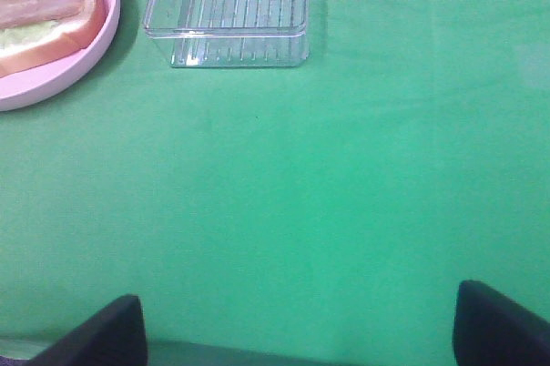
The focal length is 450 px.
<question>Please give the horizontal and the vertical move that line up the jaws with the bread slice at (29, 45). A rough figure will do. Answer in a sentence.</question>
<answer>In the plane at right angles to the fingers, the tool must move to align with the bread slice at (29, 45) by 9 in left and 2 in up.</answer>
<question>fingertips to the plate at (23, 88) under 8 in?</question>
<answer>no</answer>
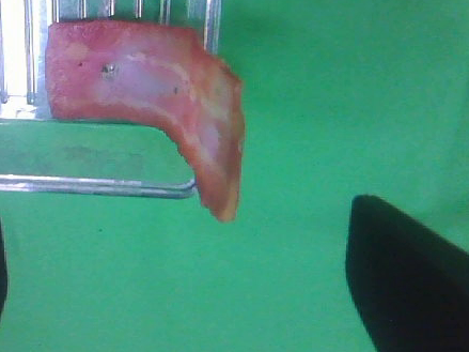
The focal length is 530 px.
<question>fingertips to the bacon at (146, 74) under 2 in?</question>
<answer>no</answer>
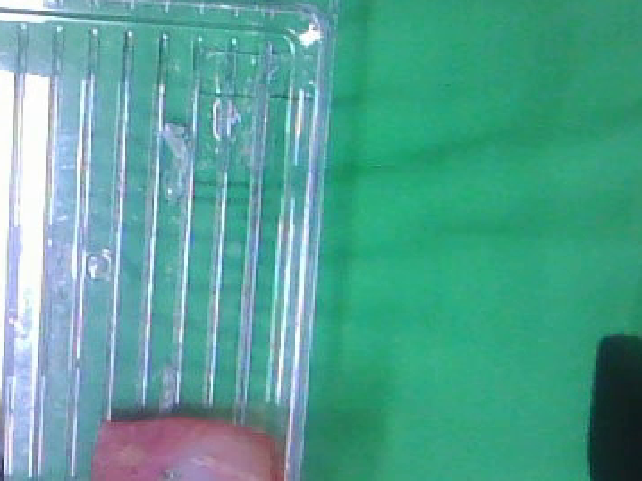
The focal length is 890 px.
<question>fingertips to the bacon at (176, 476) under 3.3 in?</question>
<answer>no</answer>
